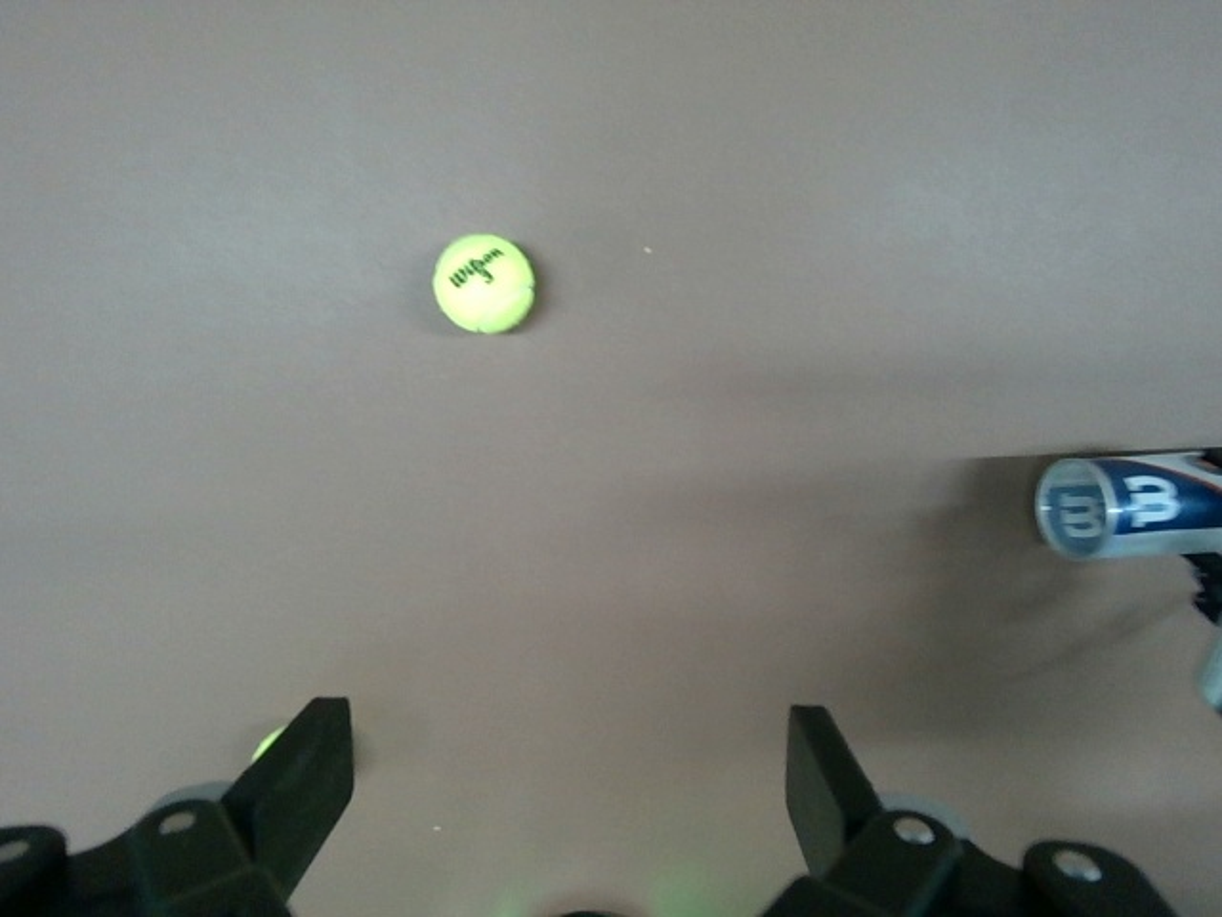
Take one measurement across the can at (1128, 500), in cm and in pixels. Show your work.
Actual span ≈ 7.2 cm
Edge pixels: (1126, 457), (1131, 554)
Apparent span = √((1131 - 1126)² + (554 - 457)²) = 97 px
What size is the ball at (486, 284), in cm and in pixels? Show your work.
Actual span ≈ 6.8 cm
Edge pixels: (434, 284), (533, 284)
Apparent span = 533 - 434 = 99 px
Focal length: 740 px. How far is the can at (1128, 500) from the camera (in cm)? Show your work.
Depth = focal length × actual span / apparent span = 740 × 7.2 / 97 = 54.9 cm
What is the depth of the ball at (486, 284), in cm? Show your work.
Depth = focal length × actual span / apparent span = 740 × 6.8 / 99 = 50.8 cm
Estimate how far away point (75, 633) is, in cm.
60.7
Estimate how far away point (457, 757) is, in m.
0.646
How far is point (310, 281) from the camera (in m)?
0.555
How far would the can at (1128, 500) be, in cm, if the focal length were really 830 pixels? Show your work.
Depth = focal length × actual span / apparent span = 830 × 7.2 / 97 = 61.6 cm
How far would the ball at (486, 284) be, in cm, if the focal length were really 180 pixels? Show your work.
Depth = focal length × actual span / apparent span = 180 × 6.8 / 99 = 12.4 cm
